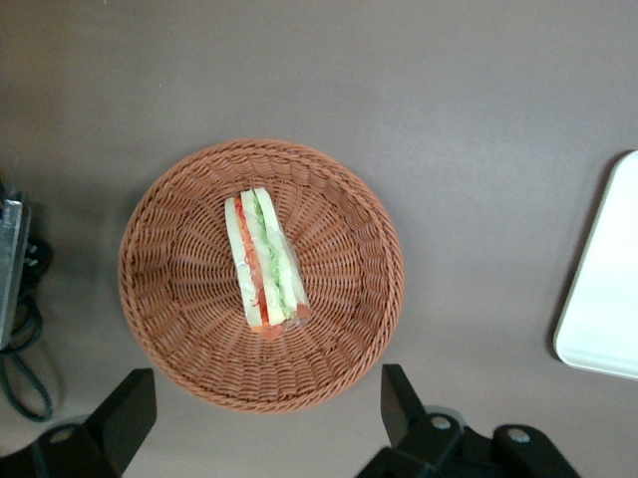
Operator: What's the along-axis gap between the gripper tips and the round woven wicker basket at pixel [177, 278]?
A: 131mm
B: 63mm
C: 572mm
D: 274mm
Robot: D
Operator: What is the separation between the fingertips and the sandwich?
A: 391mm
B: 180mm
C: 82mm
Robot: B
Operator: Side of the round woven wicker basket with respect to the end effector: left or right?
A: right
B: left
Robot: B
